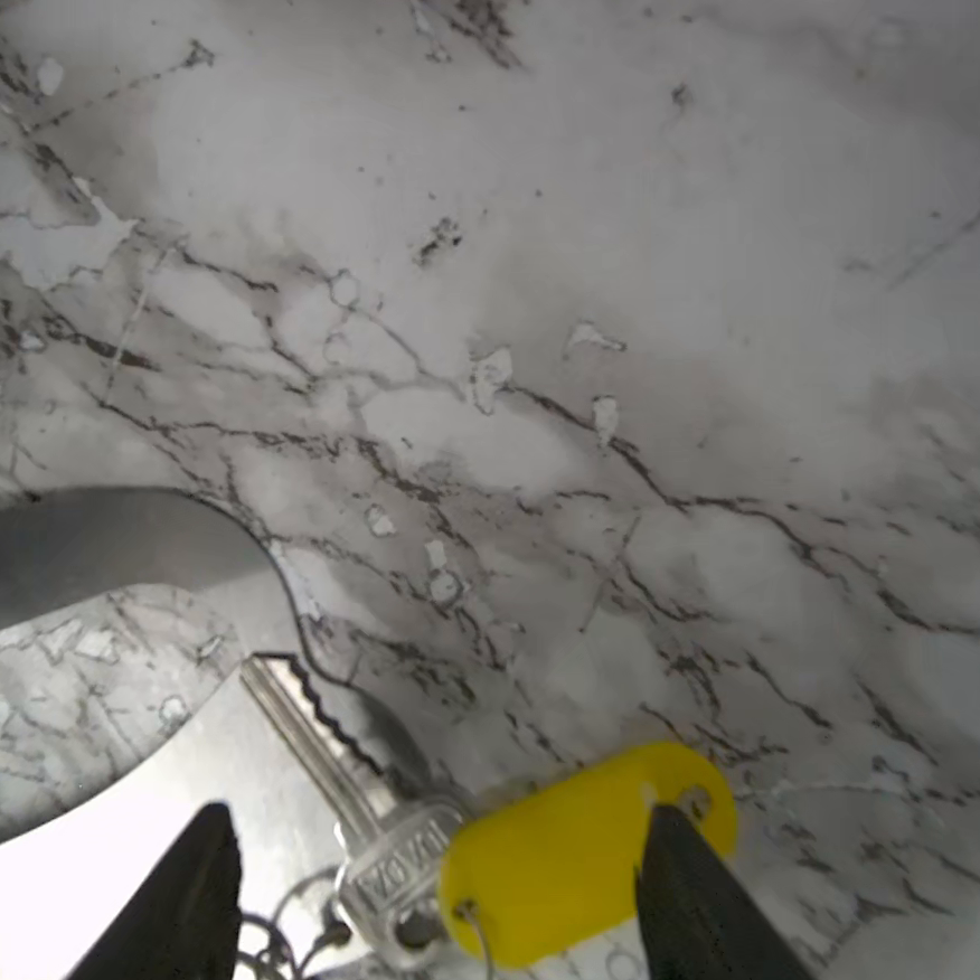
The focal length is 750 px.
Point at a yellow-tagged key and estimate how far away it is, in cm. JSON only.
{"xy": [539, 866], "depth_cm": 11.5}
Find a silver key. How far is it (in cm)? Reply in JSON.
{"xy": [398, 834], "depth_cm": 12.4}
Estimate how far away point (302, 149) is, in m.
0.120
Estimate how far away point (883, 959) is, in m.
0.118
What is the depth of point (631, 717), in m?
0.119
